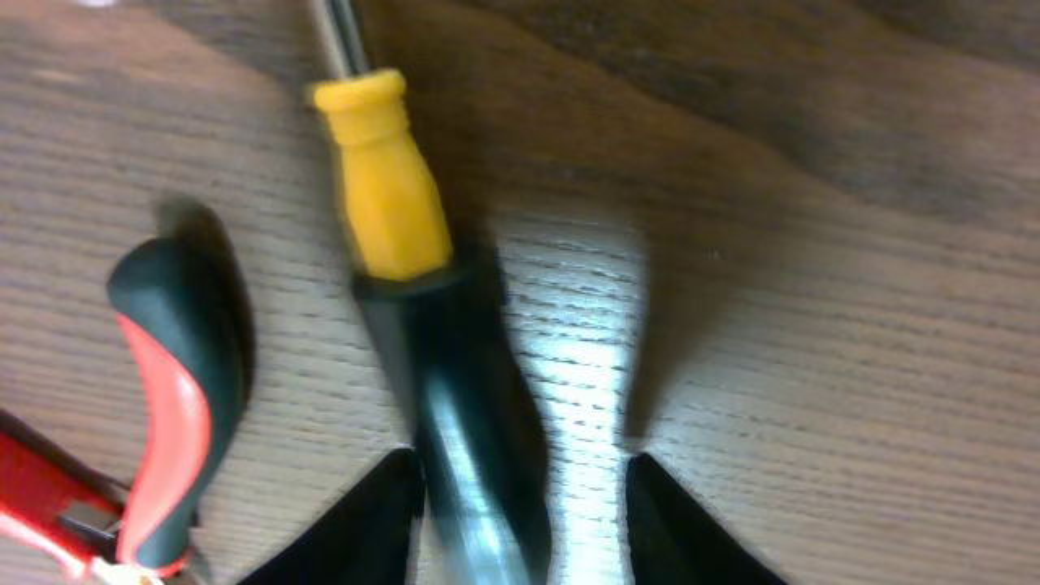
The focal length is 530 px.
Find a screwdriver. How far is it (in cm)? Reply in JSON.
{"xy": [428, 283], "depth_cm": 7.2}
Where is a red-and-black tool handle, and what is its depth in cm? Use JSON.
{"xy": [171, 298], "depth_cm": 7.6}
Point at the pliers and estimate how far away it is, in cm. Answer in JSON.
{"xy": [117, 541], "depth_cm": 11.3}
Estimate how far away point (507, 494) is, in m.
0.087
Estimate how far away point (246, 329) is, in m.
0.092
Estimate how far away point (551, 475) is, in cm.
10.7
